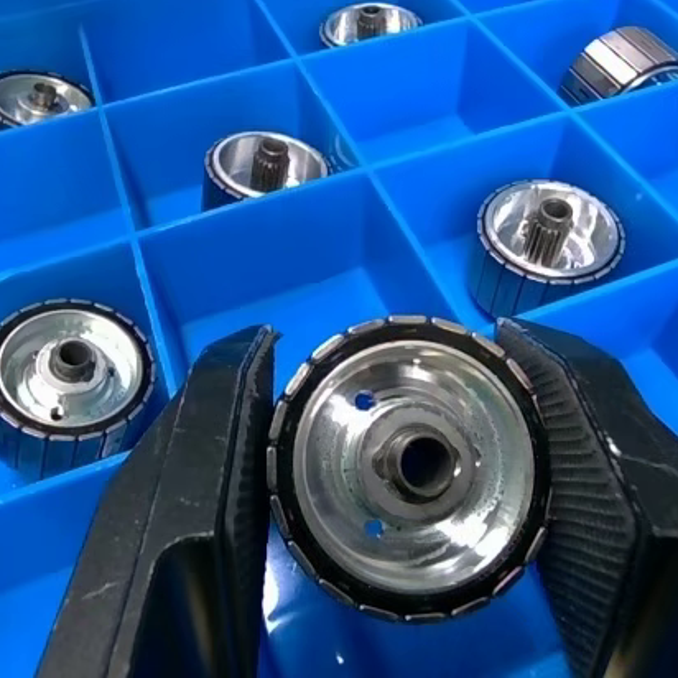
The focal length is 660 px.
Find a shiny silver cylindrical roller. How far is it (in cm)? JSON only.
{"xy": [552, 241], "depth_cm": 14.5}
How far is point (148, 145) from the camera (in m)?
0.170
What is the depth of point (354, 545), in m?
0.078
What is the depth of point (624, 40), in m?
0.177
